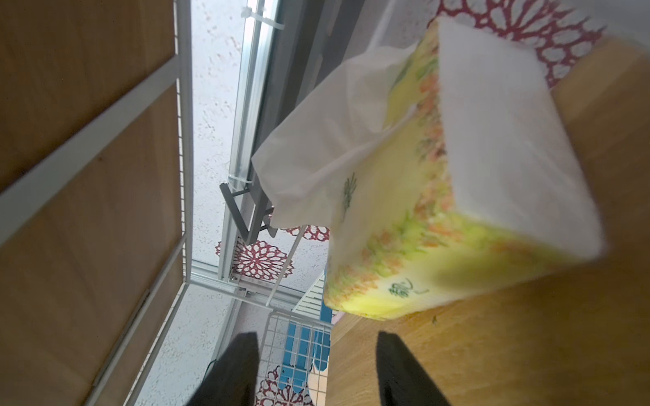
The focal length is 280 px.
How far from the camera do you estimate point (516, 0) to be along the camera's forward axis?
0.27 metres

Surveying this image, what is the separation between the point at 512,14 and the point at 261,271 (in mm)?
710

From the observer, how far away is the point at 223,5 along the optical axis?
29.1cm

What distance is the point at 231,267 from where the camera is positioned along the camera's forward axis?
742 millimetres

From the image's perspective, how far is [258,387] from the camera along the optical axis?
70.3 cm

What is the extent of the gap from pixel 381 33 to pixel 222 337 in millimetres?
727

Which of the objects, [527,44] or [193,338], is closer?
[527,44]

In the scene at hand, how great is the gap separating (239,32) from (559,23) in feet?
1.10

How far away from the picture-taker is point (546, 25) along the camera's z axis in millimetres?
278

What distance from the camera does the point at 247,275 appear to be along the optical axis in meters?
0.80

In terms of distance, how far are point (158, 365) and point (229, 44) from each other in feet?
2.28

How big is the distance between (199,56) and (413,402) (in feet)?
1.28

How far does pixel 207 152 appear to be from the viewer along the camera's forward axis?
45.7 cm

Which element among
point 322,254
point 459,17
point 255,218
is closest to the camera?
point 459,17

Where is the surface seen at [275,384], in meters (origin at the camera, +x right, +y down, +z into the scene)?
(-0.130, 0.437, 0.721)

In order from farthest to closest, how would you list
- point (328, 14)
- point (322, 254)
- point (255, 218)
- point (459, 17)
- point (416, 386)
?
point (322, 254) > point (255, 218) > point (459, 17) > point (328, 14) > point (416, 386)

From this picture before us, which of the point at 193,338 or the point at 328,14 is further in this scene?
the point at 193,338

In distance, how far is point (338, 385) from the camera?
9.68 inches

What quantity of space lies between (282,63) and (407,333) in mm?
261

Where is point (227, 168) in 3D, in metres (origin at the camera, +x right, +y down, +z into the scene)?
(-0.169, -0.055, 0.469)

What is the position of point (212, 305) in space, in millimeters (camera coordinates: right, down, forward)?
(-312, 263, 758)

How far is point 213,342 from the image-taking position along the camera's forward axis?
2.347 ft
